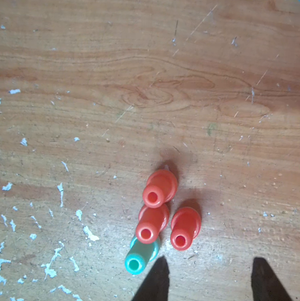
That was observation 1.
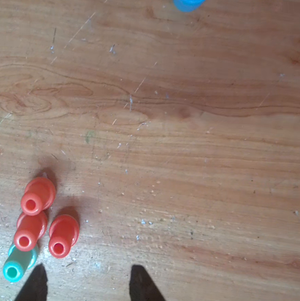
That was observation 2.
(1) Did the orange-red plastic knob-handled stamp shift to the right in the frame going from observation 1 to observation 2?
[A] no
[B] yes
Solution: A
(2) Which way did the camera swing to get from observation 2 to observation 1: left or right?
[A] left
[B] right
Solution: A
